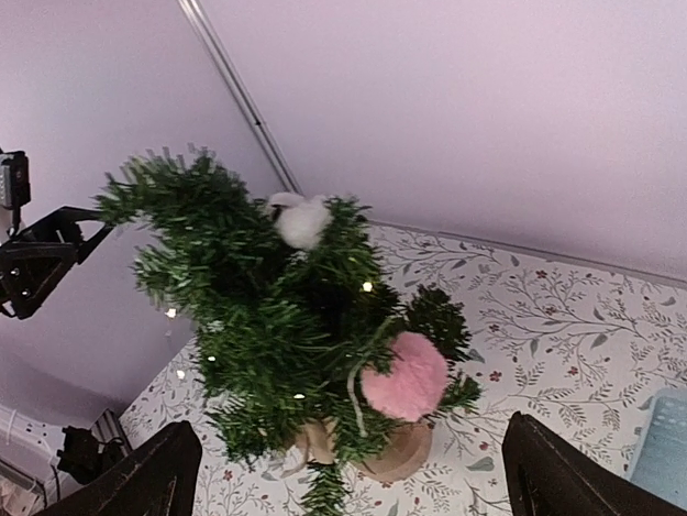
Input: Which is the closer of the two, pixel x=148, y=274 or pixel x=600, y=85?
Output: pixel x=148, y=274
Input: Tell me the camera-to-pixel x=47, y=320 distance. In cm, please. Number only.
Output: 60.7
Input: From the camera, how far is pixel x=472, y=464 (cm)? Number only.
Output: 38.8
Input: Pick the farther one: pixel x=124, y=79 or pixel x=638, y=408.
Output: pixel x=124, y=79
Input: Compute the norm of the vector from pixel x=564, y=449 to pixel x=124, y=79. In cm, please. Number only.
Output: 85.9
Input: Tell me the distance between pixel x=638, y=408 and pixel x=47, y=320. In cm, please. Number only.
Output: 101.2
